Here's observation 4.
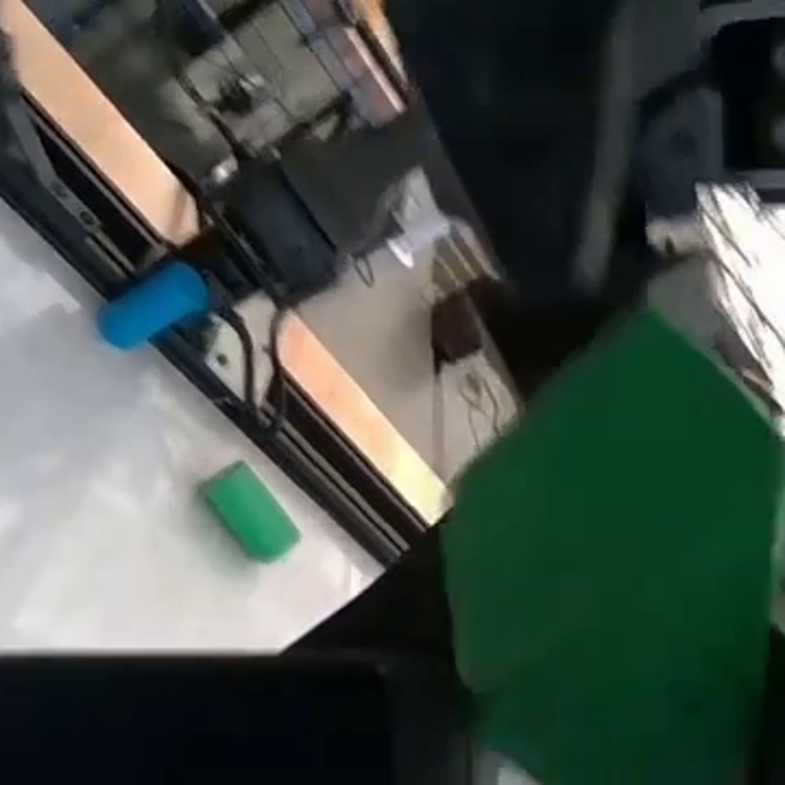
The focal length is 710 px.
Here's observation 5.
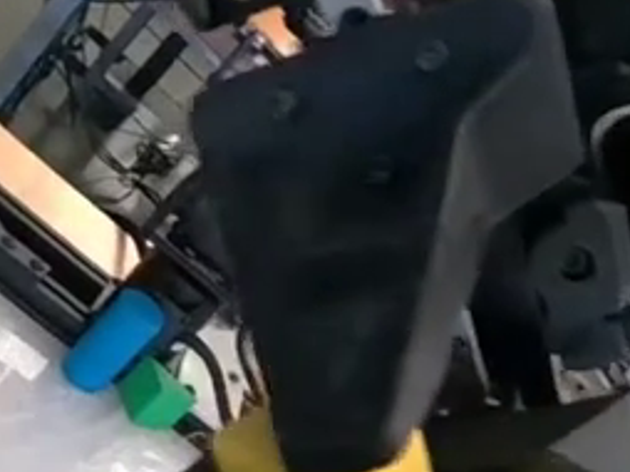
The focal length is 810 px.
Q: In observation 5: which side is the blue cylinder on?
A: left
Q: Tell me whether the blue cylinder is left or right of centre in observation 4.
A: left
